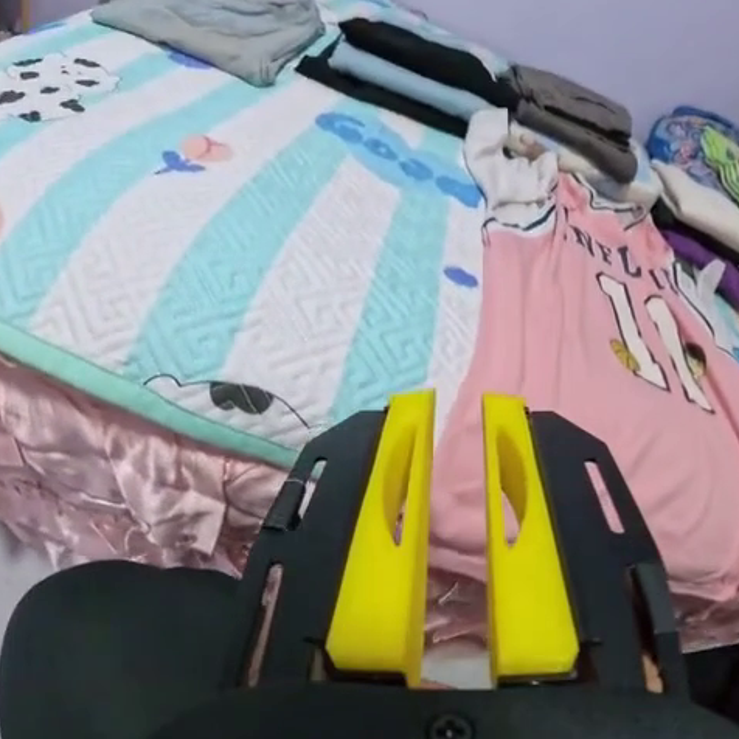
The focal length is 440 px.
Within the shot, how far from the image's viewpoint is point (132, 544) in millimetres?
395

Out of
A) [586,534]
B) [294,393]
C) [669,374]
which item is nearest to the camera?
[586,534]

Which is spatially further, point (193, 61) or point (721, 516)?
point (193, 61)

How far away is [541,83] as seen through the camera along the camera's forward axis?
826 millimetres

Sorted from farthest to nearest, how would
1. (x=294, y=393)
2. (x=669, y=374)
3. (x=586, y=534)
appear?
(x=669, y=374) > (x=294, y=393) > (x=586, y=534)

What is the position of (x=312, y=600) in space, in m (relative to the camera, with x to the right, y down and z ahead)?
(-0.011, 0.040, 0.070)

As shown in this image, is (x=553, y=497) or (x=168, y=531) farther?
(x=168, y=531)

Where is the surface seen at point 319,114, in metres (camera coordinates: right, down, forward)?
(-0.090, -0.379, 0.598)

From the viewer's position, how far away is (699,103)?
1337mm

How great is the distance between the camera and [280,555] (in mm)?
79

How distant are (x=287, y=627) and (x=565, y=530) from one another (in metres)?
0.05

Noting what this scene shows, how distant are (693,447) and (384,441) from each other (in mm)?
520

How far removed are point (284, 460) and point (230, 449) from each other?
0.04 metres

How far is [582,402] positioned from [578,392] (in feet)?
0.04

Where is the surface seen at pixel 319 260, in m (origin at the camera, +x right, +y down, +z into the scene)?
(-0.047, -0.098, 0.392)

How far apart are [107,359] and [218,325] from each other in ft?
0.28

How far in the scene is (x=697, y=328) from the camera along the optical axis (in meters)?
0.62

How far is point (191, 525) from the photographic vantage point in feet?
1.22

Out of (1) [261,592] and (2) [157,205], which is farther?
(2) [157,205]

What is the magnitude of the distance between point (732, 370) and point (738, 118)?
1.69 metres

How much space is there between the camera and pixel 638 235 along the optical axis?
2.481 feet

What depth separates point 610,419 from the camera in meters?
0.41

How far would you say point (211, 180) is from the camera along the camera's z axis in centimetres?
40.5
